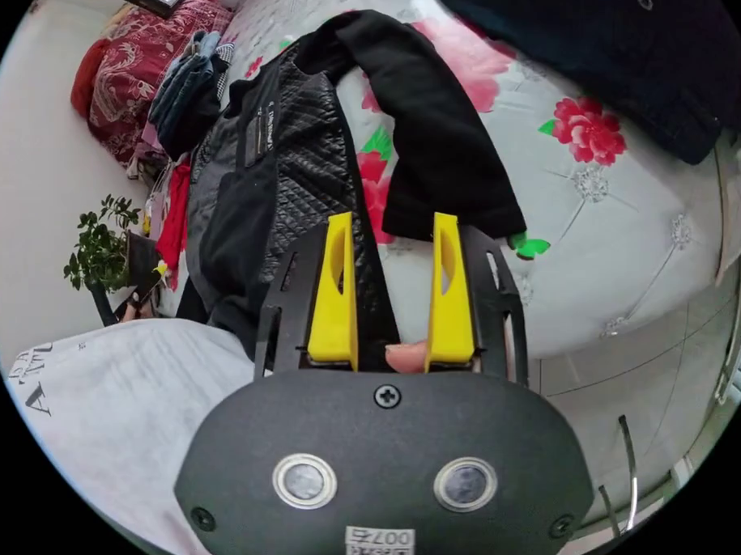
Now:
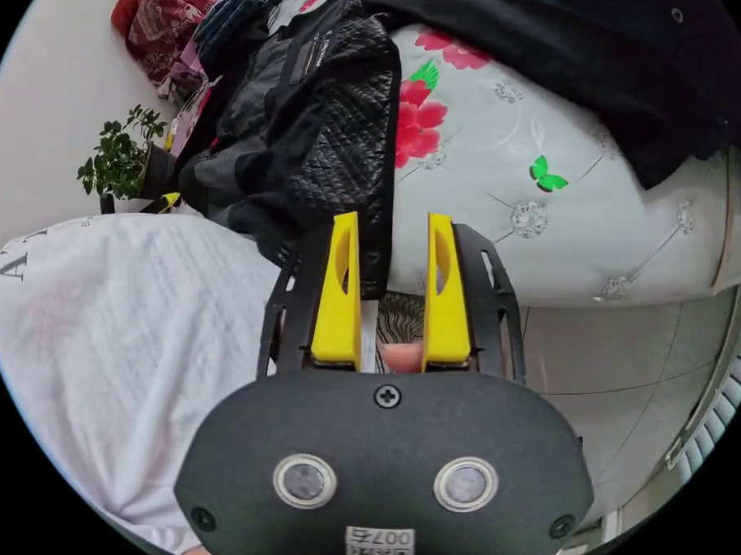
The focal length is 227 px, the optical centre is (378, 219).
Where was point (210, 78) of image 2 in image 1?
[173, 158]
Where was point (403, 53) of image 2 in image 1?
[351, 120]
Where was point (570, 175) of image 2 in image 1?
[551, 235]
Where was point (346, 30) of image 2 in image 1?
[287, 96]
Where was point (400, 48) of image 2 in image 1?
[346, 113]
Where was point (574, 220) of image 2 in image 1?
[562, 281]
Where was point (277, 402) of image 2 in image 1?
on the gripper
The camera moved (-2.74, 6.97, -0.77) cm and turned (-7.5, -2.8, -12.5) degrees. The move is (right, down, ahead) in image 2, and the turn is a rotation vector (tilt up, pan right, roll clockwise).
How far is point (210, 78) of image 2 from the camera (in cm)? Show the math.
Same point in image 1: (173, 158)
Lens distortion: too large to triangulate
Depth ~ 65.7 cm
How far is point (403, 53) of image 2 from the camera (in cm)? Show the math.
Same point in image 1: (351, 120)
Lens distortion: too large to triangulate
Depth ~ 29.3 cm
